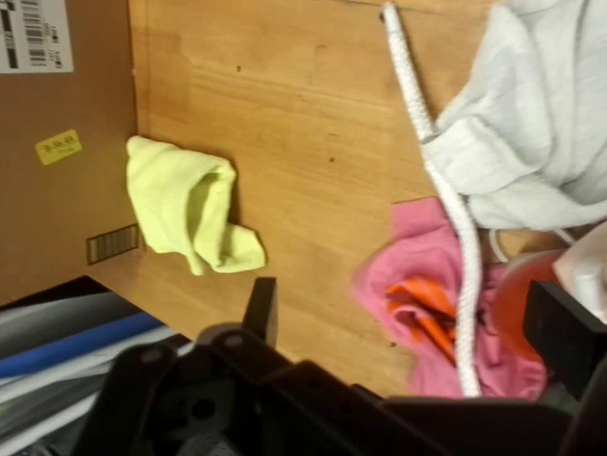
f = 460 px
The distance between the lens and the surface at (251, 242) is 0.544 m.
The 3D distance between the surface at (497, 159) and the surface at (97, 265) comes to 0.519 m.
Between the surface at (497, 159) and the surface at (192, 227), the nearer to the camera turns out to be the surface at (497, 159).
